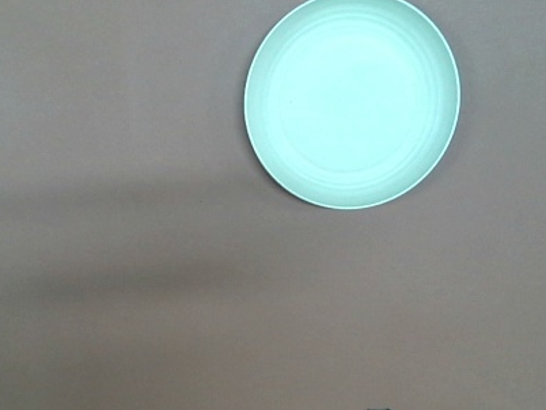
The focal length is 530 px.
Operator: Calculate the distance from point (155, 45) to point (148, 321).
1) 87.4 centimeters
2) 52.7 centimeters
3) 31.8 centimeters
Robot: 3
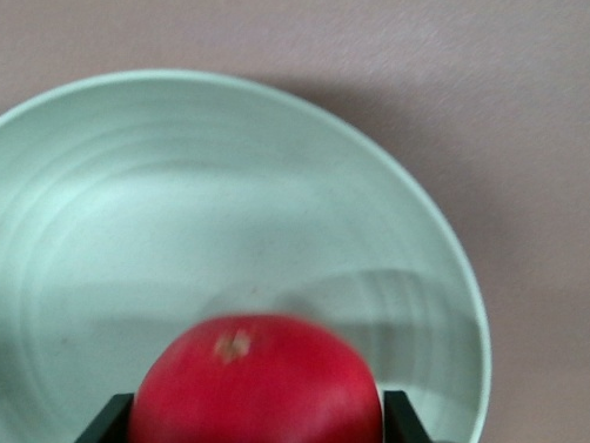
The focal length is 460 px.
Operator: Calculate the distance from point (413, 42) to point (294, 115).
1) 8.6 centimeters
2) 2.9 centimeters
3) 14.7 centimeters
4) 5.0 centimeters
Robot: 4
